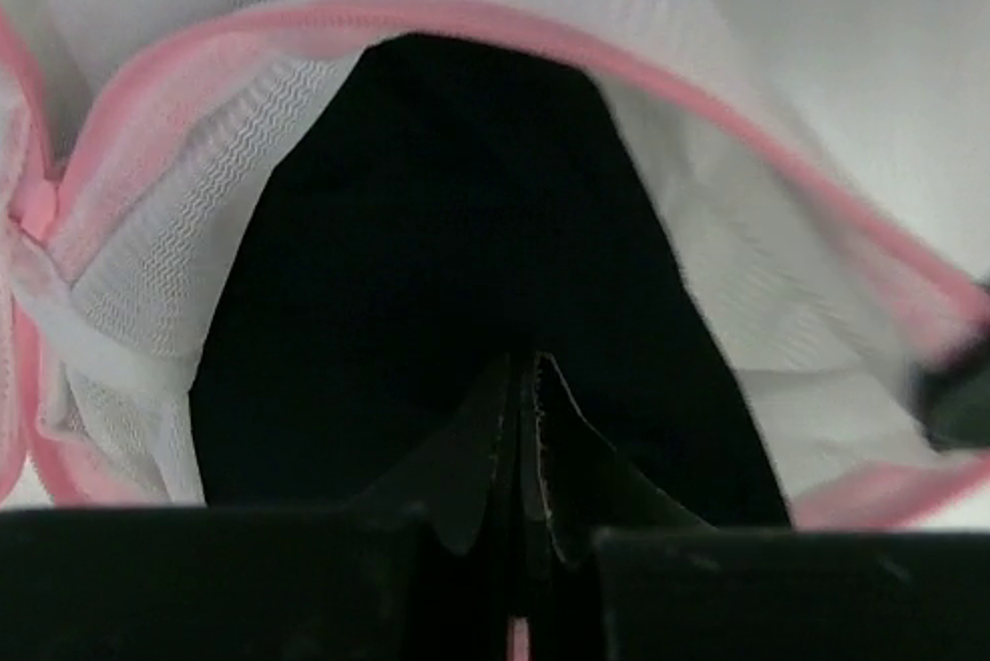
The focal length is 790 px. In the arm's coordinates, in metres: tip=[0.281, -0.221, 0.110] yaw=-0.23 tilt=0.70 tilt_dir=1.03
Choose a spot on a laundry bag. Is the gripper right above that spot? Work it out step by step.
Laundry bag: pixel (43, 298)
Going straight down, the gripper lands at: (488, 329)
Offset right in the picture ≈ -0.095 m
Offset up in the picture ≈ 0.010 m
Picture right, in the arm's axes = (cos(yaw), sin(yaw)) = (cos(-0.23), sin(-0.23)) = (0.974, -0.228)
Picture up, in the arm's axes = (-sin(yaw), cos(yaw)) = (0.228, 0.974)
Move = offset right × picture right + offset up × picture up = -0.095 × (0.974, -0.228) + 0.010 × (0.228, 0.974) = (-0.090, 0.031) m
Goal = tip + move = (0.281, -0.221) + (-0.090, 0.031) = (0.191, -0.190) m
Distance to move = √((-0.090)² + 0.031²) = 0.095 m
Lined up (within 0.02 m)? 0.095 ≥ 0.02, so no
